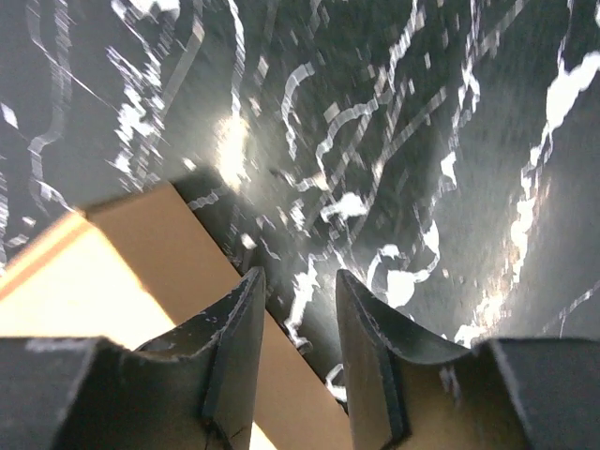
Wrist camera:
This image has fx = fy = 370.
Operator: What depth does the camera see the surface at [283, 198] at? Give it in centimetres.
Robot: 18.0 centimetres.
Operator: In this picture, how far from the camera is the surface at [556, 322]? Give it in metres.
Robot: About 0.175 metres from the camera.
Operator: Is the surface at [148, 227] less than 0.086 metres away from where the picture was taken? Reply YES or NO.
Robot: NO.
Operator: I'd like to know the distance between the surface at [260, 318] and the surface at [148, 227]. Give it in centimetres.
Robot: Roughly 6.7 centimetres.
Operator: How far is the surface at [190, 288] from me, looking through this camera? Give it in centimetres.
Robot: I'd say 15.8 centimetres.
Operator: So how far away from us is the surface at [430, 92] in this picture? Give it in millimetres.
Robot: Around 155 millimetres.
